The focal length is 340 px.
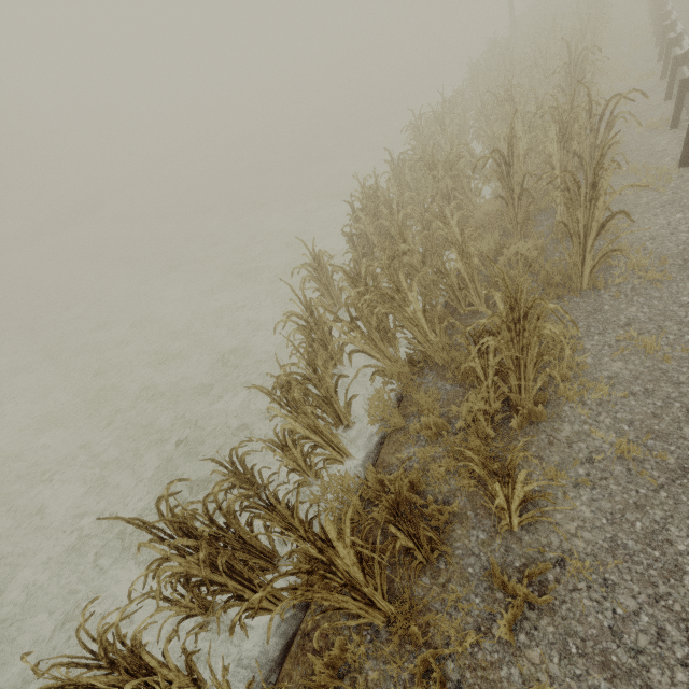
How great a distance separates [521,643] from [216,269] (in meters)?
13.1

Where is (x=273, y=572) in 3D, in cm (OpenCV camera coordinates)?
(-75, 243, 367)

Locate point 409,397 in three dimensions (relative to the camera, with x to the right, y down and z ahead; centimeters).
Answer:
(82, 67, 433)

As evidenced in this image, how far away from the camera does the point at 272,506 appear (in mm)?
3688

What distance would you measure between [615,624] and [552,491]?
98 cm

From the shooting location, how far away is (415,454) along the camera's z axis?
400 cm

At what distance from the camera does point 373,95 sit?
34188mm

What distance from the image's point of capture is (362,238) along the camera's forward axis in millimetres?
7453

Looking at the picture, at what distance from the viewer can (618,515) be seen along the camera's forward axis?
115 inches

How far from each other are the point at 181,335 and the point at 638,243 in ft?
33.9

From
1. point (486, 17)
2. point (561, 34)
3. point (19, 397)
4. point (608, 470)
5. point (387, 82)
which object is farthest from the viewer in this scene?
point (486, 17)

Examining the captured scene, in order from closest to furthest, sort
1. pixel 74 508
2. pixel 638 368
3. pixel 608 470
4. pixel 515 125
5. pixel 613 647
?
1. pixel 613 647
2. pixel 608 470
3. pixel 638 368
4. pixel 74 508
5. pixel 515 125

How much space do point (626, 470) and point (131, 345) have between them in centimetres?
1192

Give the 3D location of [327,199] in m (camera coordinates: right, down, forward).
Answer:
(-0.70, -6.04, 14.36)

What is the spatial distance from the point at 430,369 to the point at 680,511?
2.81m

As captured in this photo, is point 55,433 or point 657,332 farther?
point 55,433

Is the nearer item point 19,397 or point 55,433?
point 55,433

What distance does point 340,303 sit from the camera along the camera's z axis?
7.22 metres

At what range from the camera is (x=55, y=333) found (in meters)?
14.5

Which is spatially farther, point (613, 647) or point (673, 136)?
point (673, 136)

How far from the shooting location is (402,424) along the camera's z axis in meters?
4.38
